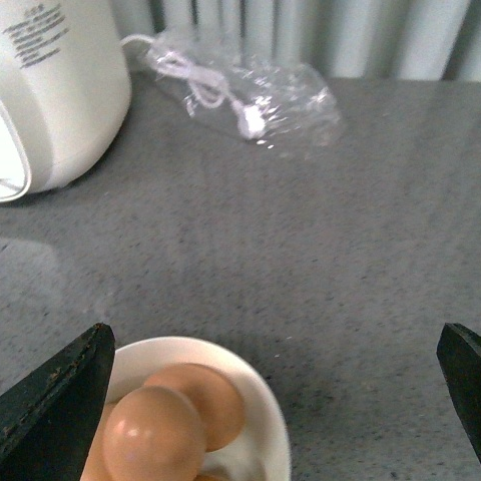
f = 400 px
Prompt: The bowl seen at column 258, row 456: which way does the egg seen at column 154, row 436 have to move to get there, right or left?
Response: Right.

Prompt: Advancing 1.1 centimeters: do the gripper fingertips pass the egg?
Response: No.

